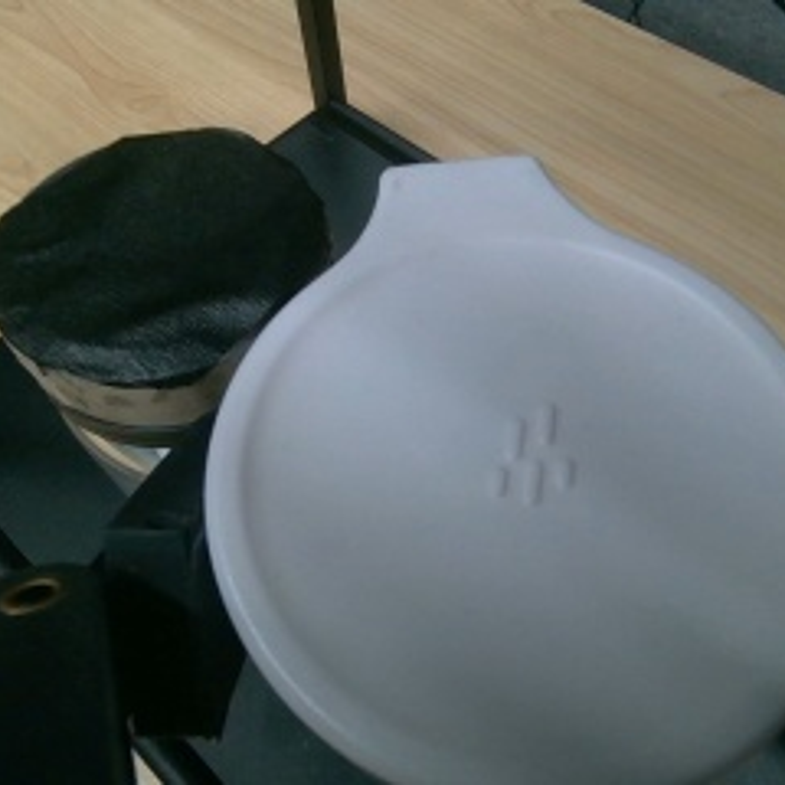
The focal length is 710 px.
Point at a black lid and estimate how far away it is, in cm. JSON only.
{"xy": [152, 253], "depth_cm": 11.3}
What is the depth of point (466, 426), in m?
0.060
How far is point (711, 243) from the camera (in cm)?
27.0
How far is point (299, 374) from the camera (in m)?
0.063
